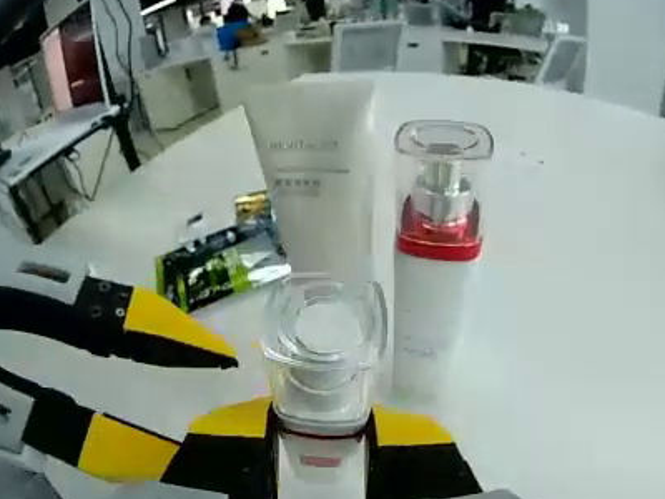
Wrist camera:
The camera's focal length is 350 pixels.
> How wide is the bottle seen at (443, 153), so I know how far to open the claw?
3.5 centimeters.
> How far is the bottle seen at (443, 153) from the white Revitalift tube seen at (313, 127)?
5.3 centimeters.
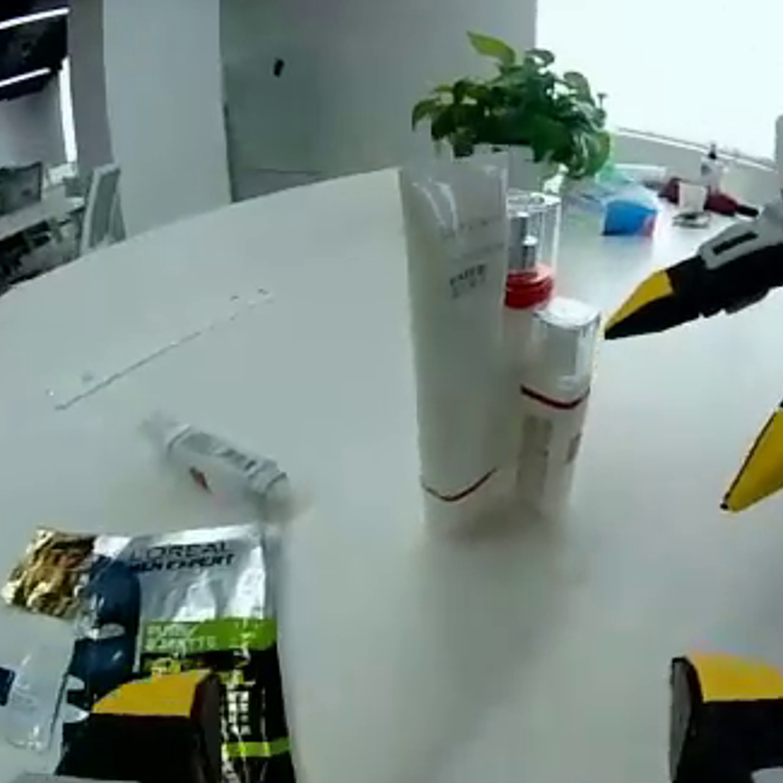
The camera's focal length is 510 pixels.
> How wide is the small white bottle seen at (557, 379), so I know how far to open the claw?
3.1 centimeters.
> How far is the potted plant seen at (536, 114) from the small white bottle seen at (557, 379)?
79.5 centimeters.
